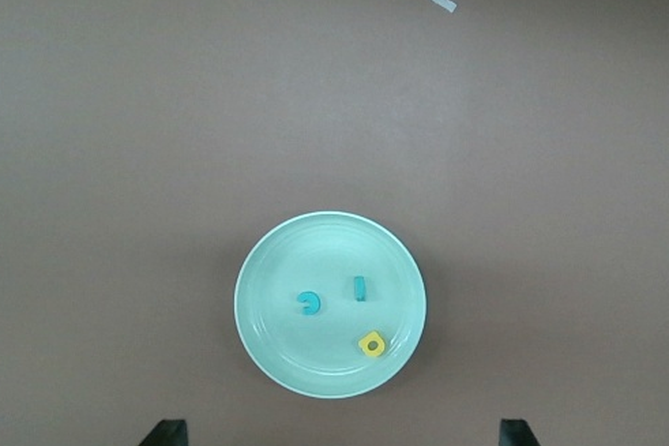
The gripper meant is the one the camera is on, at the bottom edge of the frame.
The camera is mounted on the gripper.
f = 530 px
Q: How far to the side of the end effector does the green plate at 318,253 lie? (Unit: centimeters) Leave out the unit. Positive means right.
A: -5.4
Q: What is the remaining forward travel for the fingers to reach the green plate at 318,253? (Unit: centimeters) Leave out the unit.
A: 39.3
